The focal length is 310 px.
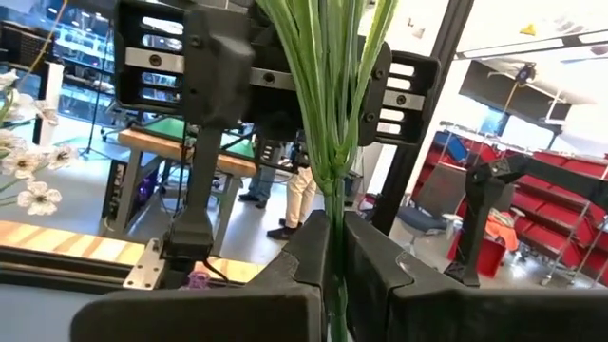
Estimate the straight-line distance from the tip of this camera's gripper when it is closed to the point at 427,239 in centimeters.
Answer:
398.8

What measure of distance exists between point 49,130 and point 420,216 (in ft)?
13.76

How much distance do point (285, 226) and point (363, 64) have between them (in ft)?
10.39

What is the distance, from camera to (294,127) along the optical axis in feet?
0.66

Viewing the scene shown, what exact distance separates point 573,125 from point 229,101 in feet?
20.03

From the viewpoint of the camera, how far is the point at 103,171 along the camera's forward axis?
3142 millimetres

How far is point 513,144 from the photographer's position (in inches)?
191.54

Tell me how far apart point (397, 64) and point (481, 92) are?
554.0 centimetres

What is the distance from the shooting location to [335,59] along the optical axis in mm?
98

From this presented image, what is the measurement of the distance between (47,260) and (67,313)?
0.13 meters

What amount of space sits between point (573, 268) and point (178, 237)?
483.6cm

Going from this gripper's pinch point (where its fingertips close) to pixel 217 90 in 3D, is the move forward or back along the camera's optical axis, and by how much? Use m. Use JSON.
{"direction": "forward", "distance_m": 0.060}

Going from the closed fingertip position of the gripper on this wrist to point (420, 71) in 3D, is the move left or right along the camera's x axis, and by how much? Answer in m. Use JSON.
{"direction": "right", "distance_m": 0.062}

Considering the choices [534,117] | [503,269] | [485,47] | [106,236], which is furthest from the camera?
[534,117]

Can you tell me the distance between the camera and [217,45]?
0.16 metres

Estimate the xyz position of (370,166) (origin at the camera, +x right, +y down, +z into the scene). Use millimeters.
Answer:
(1029, -122, 5053)

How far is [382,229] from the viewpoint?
614mm

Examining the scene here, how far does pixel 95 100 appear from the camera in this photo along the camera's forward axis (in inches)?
140.62

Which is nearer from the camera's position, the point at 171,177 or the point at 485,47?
the point at 171,177

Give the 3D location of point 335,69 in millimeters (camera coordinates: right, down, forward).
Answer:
(9, -34, 99)

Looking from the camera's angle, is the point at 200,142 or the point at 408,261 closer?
the point at 408,261

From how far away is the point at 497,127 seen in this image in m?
4.87

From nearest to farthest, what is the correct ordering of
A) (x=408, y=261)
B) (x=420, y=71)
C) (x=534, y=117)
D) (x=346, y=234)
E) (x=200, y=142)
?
(x=408, y=261)
(x=346, y=234)
(x=420, y=71)
(x=200, y=142)
(x=534, y=117)

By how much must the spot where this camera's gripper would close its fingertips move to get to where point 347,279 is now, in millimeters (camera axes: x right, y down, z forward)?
(2, 12, -19)

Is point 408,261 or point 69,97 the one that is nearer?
point 408,261

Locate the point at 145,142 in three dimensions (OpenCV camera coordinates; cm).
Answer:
(-89.2, -17.8, 169.3)

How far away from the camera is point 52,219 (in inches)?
81.82
